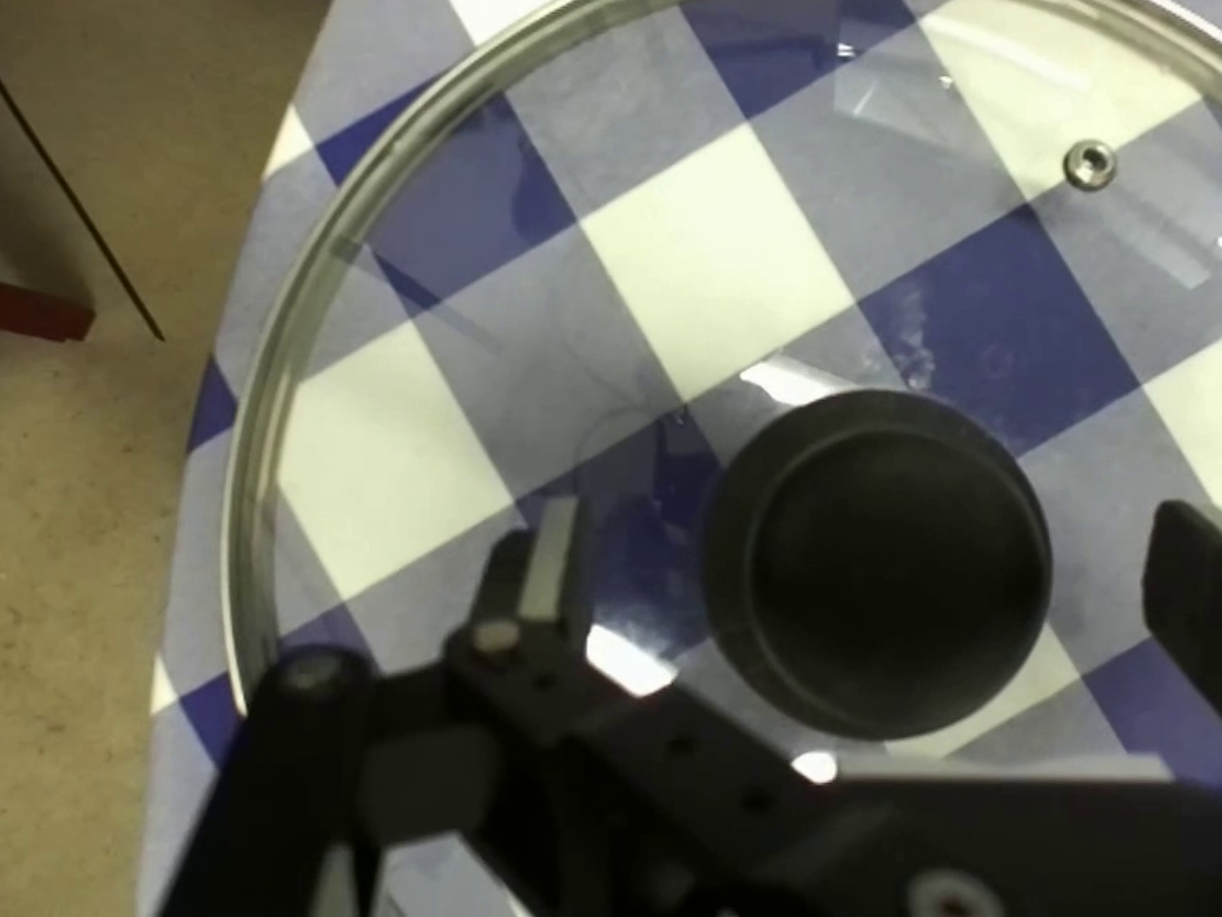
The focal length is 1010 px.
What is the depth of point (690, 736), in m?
0.09
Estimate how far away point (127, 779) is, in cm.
94.0
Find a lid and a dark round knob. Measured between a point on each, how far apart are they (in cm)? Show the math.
Lid: at (860, 168), depth ≈ 20.8 cm
Dark round knob: at (872, 527), depth ≈ 15.6 cm
Difference across the image ≈ 6.9 cm
Depth difference = 20.8 − 15.6 = 5.2 cm
Straight-line distance = √(difference across the image² + depth difference²) = √(6.9² + 5.2²) = 8.6 cm
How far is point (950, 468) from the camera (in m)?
0.16
